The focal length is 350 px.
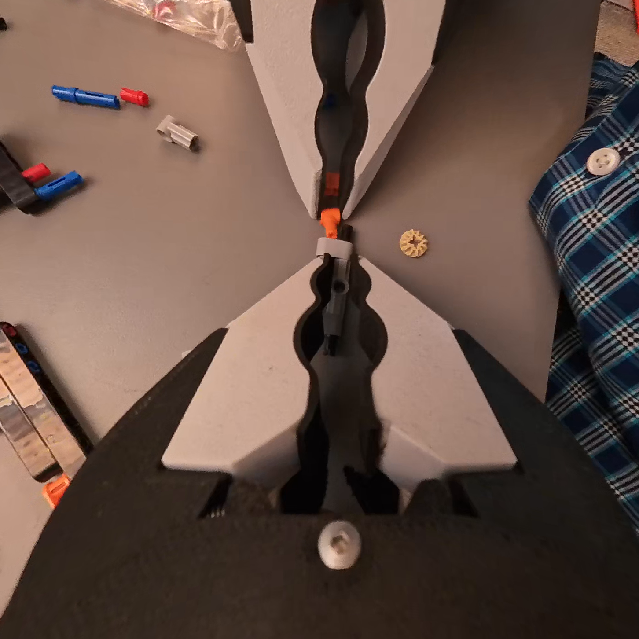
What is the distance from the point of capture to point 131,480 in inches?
2.55

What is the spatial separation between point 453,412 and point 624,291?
0.104 metres

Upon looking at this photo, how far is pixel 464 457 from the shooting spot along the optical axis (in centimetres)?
6.4

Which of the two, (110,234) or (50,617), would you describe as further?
(110,234)

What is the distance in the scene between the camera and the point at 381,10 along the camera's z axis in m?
0.105

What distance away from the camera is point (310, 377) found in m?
0.081

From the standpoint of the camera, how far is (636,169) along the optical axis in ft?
0.381

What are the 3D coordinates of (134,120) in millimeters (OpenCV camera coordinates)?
(-79, -86, 153)

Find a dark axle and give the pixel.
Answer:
[332,345]

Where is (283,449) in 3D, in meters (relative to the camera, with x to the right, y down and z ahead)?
(-0.007, 0.025, 0.070)

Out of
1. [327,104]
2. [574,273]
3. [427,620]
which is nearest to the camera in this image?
[427,620]

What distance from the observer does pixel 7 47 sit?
0.152 metres

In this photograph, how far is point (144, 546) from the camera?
57 mm

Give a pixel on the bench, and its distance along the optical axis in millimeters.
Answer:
[194,287], 146 millimeters

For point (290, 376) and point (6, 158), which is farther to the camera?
point (6, 158)

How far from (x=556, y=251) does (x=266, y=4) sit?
0.463 ft

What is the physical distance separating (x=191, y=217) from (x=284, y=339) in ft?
0.287

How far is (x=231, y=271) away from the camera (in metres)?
0.148

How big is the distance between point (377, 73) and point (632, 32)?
174.8 centimetres
